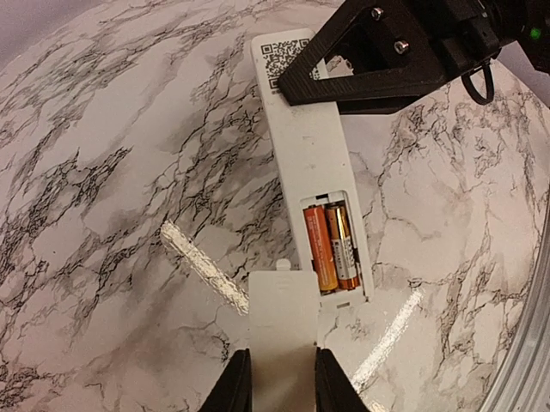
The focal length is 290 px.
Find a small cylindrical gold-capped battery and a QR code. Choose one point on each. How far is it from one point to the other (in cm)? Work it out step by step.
Small cylindrical gold-capped battery: pixel (339, 227), depth ≈ 13.8 cm
QR code: pixel (279, 53), depth ≈ 13.0 cm
Offset across the image ≈ 9.0 cm
Depth offset = 13.8 - 13.0 = 0.8 cm
Straight-line distance = √(offset across the image² + depth offset²) = √(9.0² + 0.8²) = 9.0 cm
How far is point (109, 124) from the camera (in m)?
0.23
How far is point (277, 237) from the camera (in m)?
0.21
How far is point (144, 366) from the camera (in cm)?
16.5
